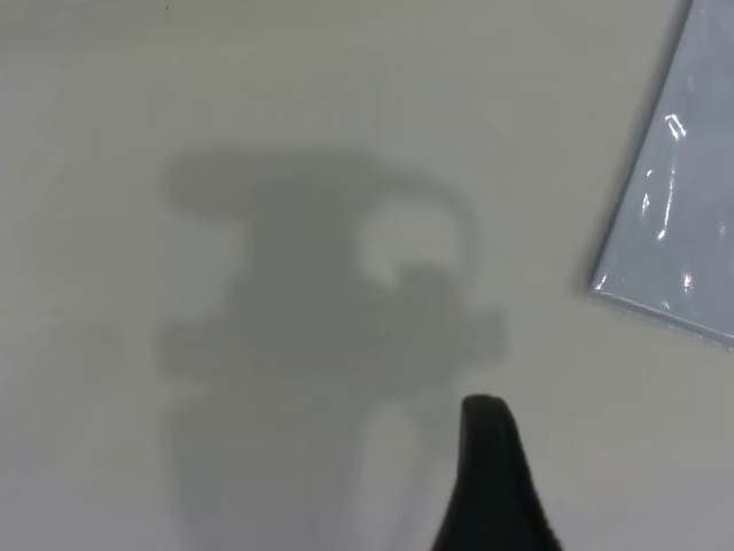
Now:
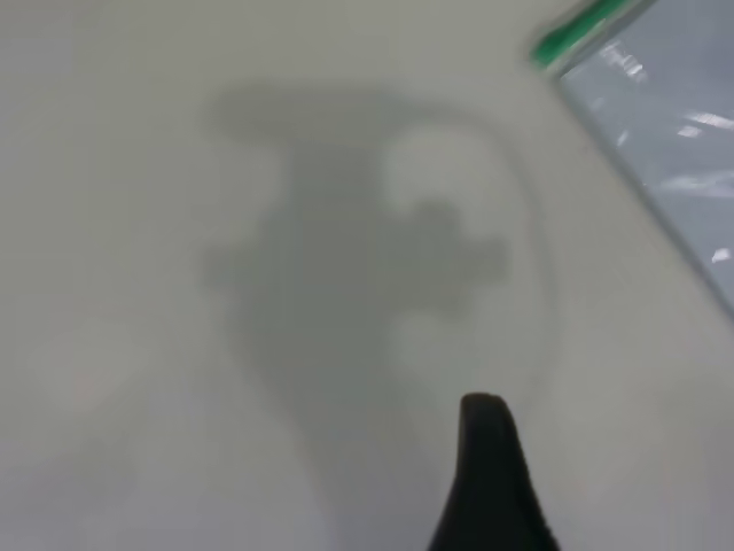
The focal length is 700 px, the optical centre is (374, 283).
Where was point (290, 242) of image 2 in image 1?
[291, 183]
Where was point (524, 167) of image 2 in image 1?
[573, 203]
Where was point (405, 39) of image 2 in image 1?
[502, 17]
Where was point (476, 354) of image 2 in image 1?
[446, 390]
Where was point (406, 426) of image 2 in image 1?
[335, 446]
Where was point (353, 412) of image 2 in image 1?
[282, 407]
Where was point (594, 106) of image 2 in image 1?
[667, 167]
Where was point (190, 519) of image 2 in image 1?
[30, 468]
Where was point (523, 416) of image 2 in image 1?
hidden
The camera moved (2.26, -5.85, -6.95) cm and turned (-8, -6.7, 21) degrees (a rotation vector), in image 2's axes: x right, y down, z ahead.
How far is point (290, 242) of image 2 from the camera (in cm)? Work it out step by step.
Match in image 1: (291, 183)
Lens distortion: small
Corrected for the turn = (291, 183) rotated by (8, 6.7, -21) degrees = (322, 107)
Shift in y = 107 - 242 = -135 px
Pixels from centre = 107 - 283 = -176 px
Depth = (focal length * move down - pixels from centre * move ahead) / shift = (700 * (-5.85) - (-176) * (-6.95)) / (-135) = (-4095 - 1223.2) / (-135) = -5318.2 / (-135) = 39.4 cm
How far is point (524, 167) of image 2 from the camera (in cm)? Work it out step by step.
Match in image 1: (573, 203)
Lens distortion: small
Corrected for the turn = (573, 203) rotated by (8, 6.7, -21) degrees = (607, 11)
Shift in y = 11 - 167 = -156 px
Pixels from centre = 11 - 283 = -272 px
Depth = (focal length * move down - pixels from centre * move ahead) / shift = (700 * (-5.85) - (-272) * (-6.95)) / (-156) = (-4095 - 1890.4) / (-156) = -5985.4 / (-156) = 38.4 cm
